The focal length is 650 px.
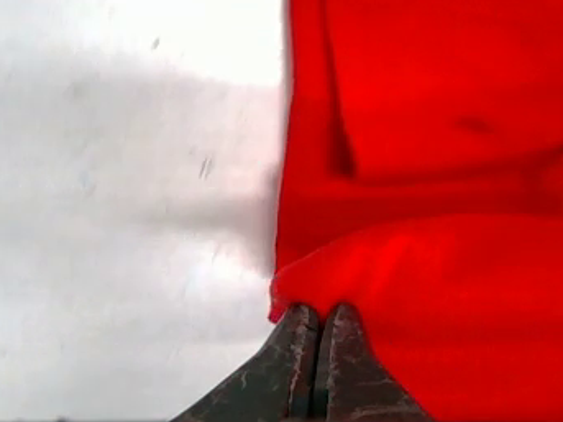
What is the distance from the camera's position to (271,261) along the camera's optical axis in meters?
0.25

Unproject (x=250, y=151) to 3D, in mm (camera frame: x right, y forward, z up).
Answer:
(-11, 237, 21)

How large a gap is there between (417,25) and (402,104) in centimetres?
2.7

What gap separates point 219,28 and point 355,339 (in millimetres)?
143

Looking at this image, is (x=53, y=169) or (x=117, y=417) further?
(x=117, y=417)

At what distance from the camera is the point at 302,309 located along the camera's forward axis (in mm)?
139

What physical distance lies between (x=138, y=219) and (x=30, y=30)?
70 mm

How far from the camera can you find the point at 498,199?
230mm

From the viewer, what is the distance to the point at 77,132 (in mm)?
227

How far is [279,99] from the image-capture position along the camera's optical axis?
23.5 centimetres

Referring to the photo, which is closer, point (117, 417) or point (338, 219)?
point (338, 219)

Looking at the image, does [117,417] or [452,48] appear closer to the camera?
[452,48]

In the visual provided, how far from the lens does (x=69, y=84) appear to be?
22.3 centimetres

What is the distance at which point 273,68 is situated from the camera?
23.2cm

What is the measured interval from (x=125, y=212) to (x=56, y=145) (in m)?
0.03

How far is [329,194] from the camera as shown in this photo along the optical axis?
0.756ft

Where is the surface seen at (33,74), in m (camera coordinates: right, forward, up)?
(-0.080, 0.221, 0.044)

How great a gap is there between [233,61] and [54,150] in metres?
0.07

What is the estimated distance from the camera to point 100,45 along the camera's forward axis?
222mm

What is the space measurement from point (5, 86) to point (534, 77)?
0.596 feet

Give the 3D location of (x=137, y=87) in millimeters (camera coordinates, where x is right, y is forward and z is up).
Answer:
(-48, 227, 41)
